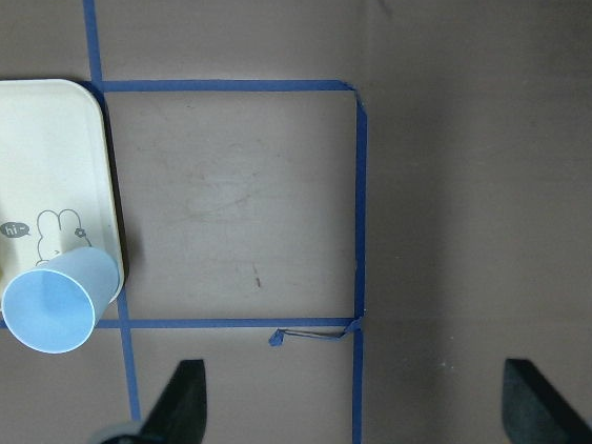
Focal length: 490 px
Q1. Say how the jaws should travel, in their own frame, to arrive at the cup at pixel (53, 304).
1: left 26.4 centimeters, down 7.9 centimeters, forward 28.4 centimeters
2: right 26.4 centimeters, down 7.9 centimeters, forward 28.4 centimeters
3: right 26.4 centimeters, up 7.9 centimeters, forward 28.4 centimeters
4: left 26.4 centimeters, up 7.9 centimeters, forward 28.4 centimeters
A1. 1

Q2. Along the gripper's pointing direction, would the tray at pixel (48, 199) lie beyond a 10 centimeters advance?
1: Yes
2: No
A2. 1

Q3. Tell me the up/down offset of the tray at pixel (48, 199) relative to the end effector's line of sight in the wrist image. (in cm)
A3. up 1.7 centimeters

